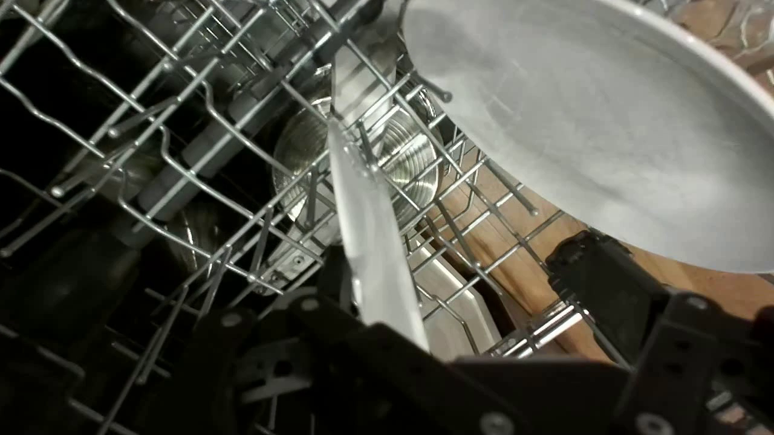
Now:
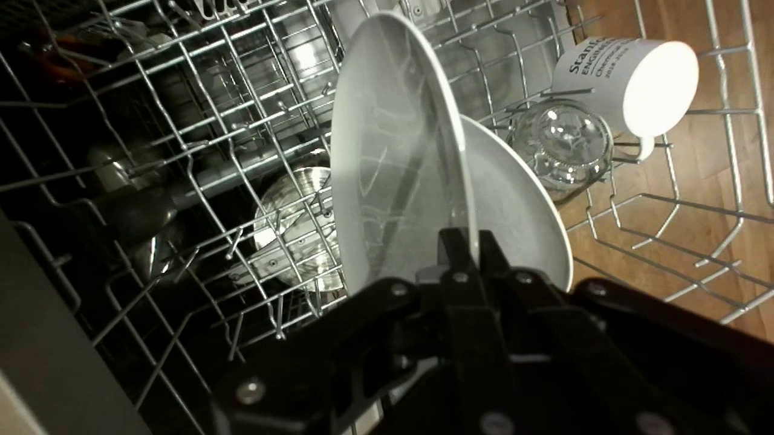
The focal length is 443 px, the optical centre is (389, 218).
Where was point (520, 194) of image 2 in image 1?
[680, 102]
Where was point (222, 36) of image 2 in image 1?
out of view
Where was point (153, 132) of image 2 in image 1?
[60, 151]
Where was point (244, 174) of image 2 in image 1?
[194, 177]
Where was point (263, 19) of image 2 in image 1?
out of view
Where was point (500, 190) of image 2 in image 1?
[623, 97]
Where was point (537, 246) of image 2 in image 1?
[722, 185]
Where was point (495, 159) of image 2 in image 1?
[607, 41]
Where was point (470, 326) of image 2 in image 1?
on the gripper
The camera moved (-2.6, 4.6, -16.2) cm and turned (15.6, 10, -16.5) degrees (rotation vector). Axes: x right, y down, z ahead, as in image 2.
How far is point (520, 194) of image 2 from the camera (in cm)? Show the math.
Same point in image 1: (680, 102)
Lens distortion: small
Without the rotation = (680, 102) rotated by (-15.6, -10, 16.5) degrees = (580, 296)
Shift in y = 296 − 194 = 102 px
Pixels from centre = 296 − 218 = 78 px
Depth = (focal length × move down − pixels from centre × move ahead) / shift = (443 × 4.6 − 78 × (-16.2)) / 102 = (2037.8 − (-1263.6)) / 102 = 3301.4 / 102 = 32.4 cm
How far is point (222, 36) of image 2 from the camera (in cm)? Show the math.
Same point in image 1: out of view, so can't triangulate
Depth ≈ 41.4 cm
